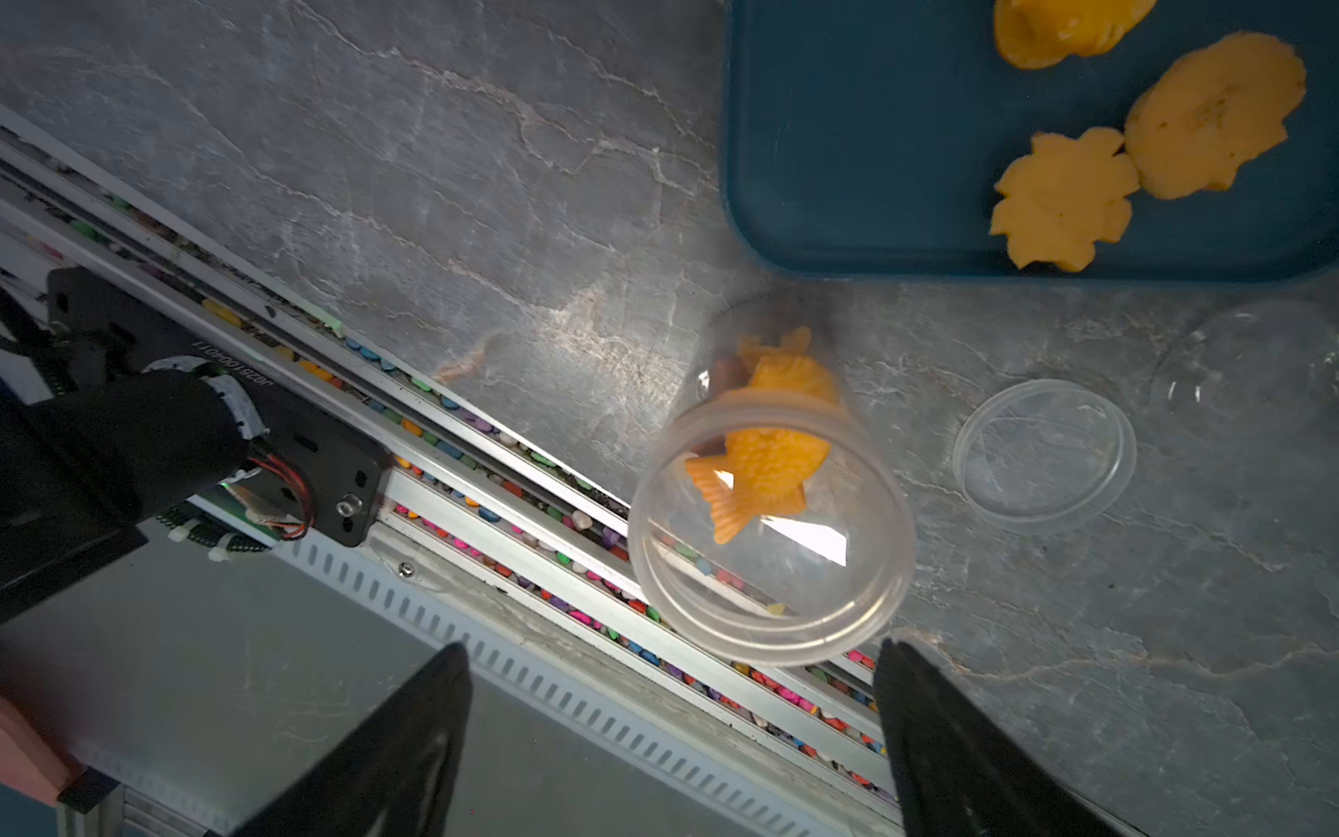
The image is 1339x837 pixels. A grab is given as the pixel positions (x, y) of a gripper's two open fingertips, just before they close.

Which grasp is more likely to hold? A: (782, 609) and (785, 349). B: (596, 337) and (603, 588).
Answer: A

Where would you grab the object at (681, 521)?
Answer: [[623, 495], [925, 489]]

